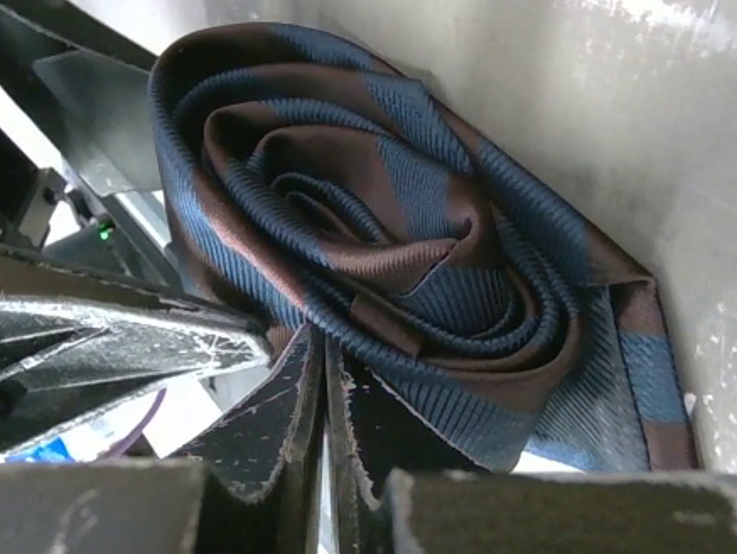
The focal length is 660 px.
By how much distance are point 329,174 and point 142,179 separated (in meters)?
0.086

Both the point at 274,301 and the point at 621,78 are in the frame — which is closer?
the point at 621,78

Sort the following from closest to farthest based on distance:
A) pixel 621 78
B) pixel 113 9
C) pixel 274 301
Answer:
pixel 621 78
pixel 274 301
pixel 113 9

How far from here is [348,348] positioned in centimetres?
12.2

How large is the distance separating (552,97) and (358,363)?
2.23 inches

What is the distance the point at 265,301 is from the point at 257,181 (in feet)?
0.082

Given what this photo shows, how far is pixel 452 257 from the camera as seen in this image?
118mm

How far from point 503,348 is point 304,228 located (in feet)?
0.142

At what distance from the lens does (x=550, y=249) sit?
4.84 inches

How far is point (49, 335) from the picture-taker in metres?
0.142

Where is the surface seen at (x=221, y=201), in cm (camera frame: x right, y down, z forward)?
(-2.9, -1.5, 12.9)

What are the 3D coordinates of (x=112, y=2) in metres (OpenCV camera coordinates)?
(-0.104, -0.111, 0.258)

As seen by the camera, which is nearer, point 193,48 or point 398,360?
point 398,360

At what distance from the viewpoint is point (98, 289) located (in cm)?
13.3

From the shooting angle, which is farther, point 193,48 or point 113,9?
point 113,9

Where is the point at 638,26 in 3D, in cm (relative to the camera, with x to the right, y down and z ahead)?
(3.9, -3.6, 9.4)

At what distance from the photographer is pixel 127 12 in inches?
9.84

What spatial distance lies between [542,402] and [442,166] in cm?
4.9

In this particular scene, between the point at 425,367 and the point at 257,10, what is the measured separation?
4.41 inches

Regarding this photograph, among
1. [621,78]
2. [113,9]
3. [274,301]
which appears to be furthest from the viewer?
[113,9]

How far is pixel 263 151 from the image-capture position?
138mm

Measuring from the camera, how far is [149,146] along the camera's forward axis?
0.612 ft

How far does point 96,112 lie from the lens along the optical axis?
7.02 inches
